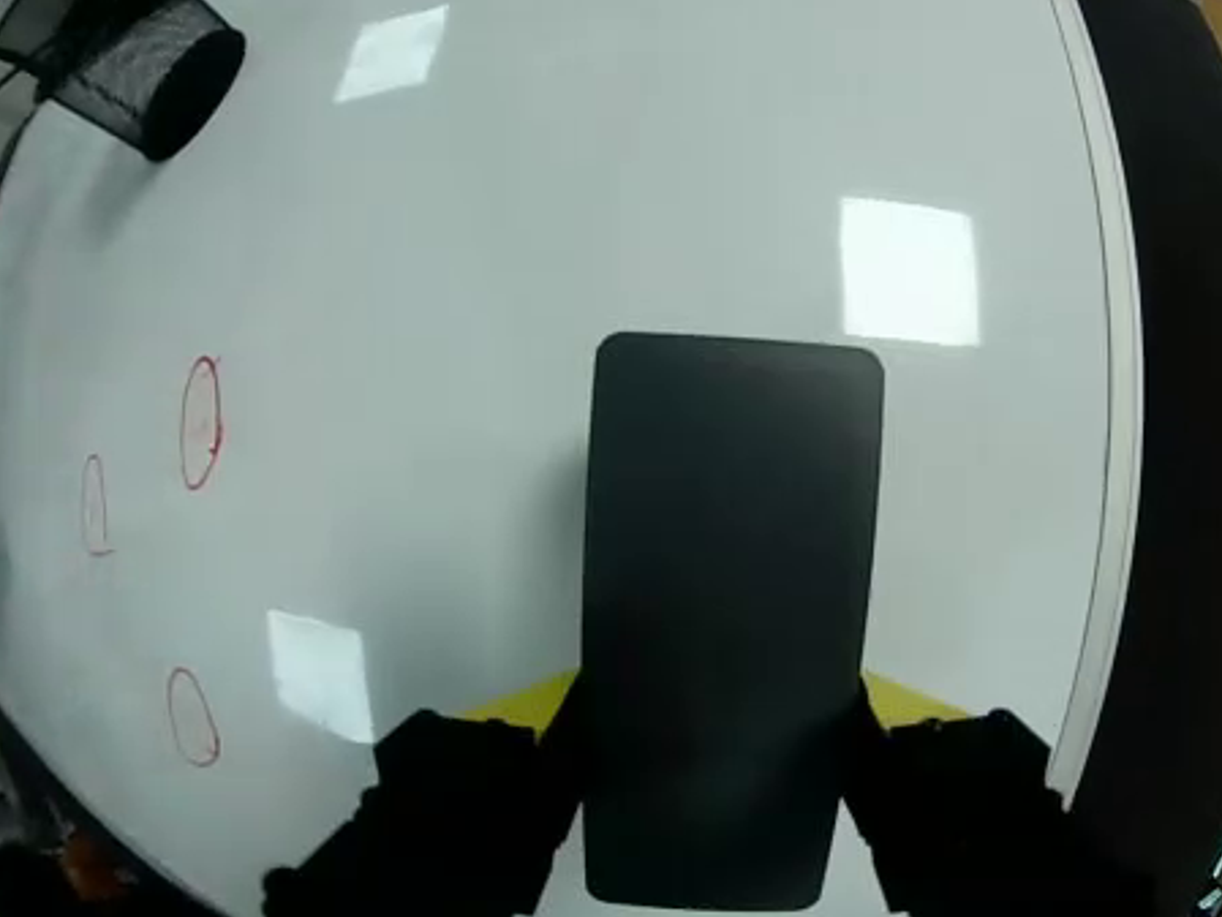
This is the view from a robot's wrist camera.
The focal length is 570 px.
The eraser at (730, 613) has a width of 46 millimeters.
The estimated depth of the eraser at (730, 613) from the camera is 89 millimeters.
